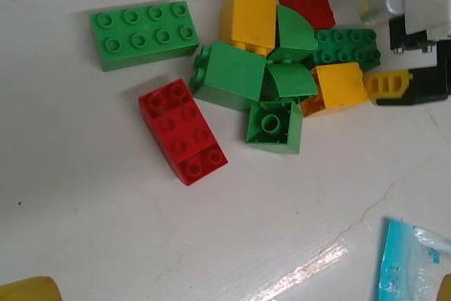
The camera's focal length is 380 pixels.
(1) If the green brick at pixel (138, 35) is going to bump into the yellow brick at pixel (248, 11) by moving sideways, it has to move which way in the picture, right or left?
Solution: Right
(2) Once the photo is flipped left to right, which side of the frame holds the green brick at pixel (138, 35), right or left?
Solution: Right
